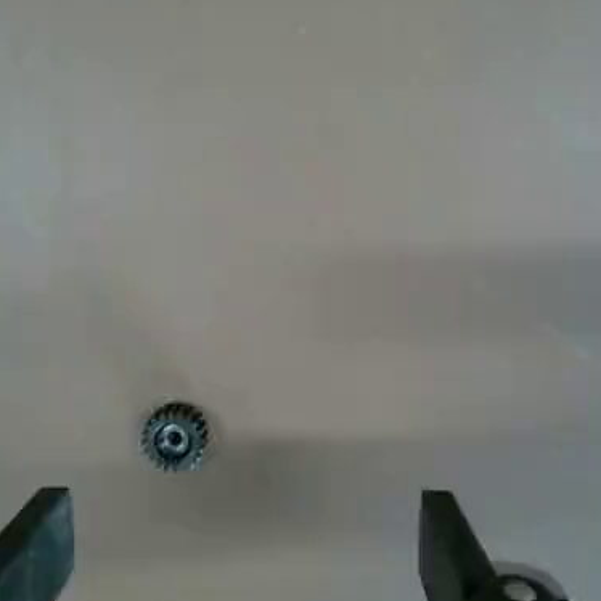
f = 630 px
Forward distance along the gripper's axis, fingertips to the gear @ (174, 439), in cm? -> ~5.4 centimeters
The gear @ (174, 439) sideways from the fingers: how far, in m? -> left by 0.029 meters
